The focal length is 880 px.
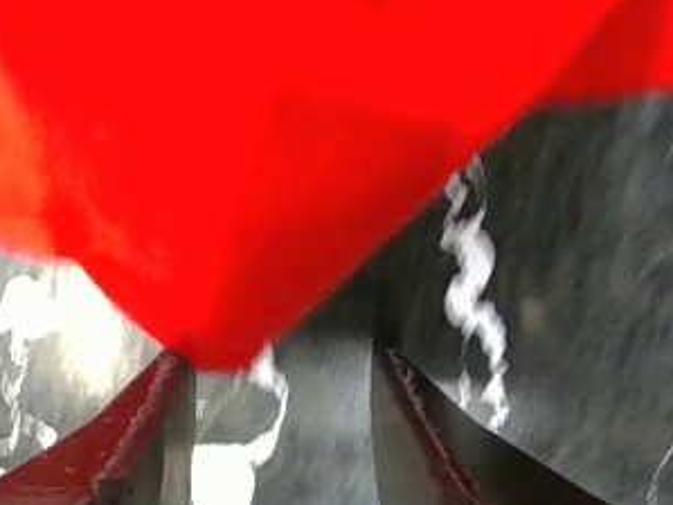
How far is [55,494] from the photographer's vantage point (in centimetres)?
8.6

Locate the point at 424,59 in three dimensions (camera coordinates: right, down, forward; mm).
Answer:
(12, -26, 118)

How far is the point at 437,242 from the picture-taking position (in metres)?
0.143

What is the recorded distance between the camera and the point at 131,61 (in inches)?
4.73

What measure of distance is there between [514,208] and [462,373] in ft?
0.100

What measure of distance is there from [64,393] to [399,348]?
62 millimetres

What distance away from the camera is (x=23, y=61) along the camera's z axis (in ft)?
0.394

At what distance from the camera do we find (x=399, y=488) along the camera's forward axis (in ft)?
0.390

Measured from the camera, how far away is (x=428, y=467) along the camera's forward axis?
0.096m

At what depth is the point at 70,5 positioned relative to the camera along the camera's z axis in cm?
11.8

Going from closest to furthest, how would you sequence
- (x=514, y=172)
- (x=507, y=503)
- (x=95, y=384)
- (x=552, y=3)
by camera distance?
1. (x=507, y=503)
2. (x=552, y=3)
3. (x=514, y=172)
4. (x=95, y=384)

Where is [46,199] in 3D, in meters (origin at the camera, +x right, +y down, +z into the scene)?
(-0.044, -0.008, 0.132)

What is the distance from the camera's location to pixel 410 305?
0.484 ft

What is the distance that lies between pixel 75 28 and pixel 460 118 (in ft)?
0.177

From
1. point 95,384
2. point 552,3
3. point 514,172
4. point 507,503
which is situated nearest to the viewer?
point 507,503

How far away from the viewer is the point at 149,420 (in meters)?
0.111

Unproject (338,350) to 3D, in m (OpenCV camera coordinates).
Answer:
(0.000, 0.017, 0.152)

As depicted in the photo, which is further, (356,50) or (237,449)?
(237,449)

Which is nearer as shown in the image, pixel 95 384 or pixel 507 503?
pixel 507 503

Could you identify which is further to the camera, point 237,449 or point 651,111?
point 237,449

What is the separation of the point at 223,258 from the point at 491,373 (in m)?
0.052

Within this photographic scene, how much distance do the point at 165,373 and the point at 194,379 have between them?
19 mm

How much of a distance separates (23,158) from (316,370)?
0.198 ft
